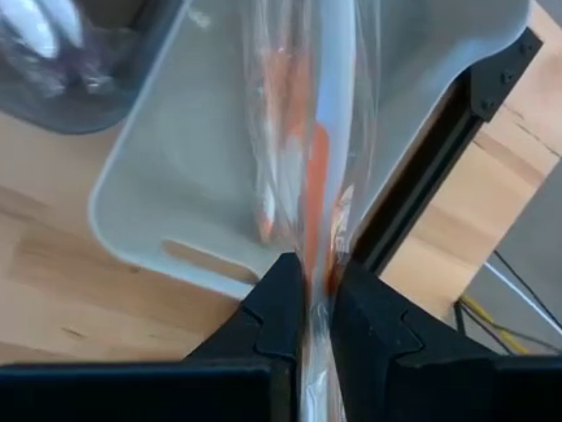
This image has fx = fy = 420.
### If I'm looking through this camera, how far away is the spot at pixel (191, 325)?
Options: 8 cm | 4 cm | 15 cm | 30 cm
30 cm

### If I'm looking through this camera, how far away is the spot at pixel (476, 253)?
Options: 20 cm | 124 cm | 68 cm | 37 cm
37 cm

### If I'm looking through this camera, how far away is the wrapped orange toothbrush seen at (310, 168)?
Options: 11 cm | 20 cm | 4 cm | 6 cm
11 cm

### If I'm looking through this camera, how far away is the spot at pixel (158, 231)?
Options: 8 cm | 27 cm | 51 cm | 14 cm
27 cm

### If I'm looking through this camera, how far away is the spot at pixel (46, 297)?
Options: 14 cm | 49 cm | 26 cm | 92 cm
26 cm

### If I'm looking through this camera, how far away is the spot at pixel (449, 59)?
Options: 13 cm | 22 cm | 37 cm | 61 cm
22 cm

